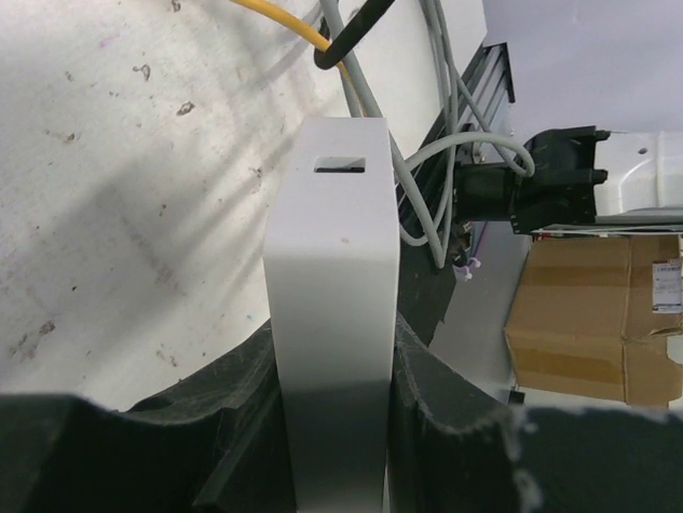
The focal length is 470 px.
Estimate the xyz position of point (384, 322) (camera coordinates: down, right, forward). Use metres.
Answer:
(0.012, 0.008, 0.083)

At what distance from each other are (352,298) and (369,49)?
1.067ft

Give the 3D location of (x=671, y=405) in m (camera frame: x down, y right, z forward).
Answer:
(0.221, 0.491, 0.667)

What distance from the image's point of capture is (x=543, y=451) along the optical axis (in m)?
0.030

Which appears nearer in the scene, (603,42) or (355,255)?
(355,255)

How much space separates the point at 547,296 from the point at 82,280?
0.754 meters

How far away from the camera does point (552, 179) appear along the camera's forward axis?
412mm

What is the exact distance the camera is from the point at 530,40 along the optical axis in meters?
0.653

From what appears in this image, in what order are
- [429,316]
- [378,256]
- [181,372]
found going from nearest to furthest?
1. [378,256]
2. [181,372]
3. [429,316]

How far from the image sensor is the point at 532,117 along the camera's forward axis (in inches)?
28.60

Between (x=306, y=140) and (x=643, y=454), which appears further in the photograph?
(x=306, y=140)

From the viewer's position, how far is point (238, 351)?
10.3 cm

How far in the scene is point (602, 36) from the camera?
1.997 feet

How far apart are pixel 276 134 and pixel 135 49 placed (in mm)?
92

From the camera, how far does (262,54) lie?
0.852ft

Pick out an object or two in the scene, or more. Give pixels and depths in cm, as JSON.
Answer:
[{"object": "cardboard box", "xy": [595, 312], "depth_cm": 71.1}, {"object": "switch", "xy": [332, 291], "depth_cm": 7.9}]

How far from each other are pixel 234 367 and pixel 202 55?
0.182 metres

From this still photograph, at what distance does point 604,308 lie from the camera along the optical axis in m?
0.711
